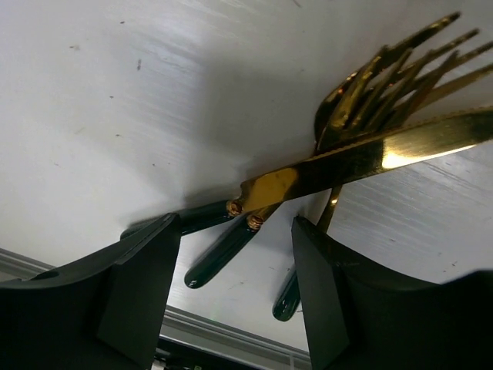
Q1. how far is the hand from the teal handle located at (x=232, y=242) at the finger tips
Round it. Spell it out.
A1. two centimetres

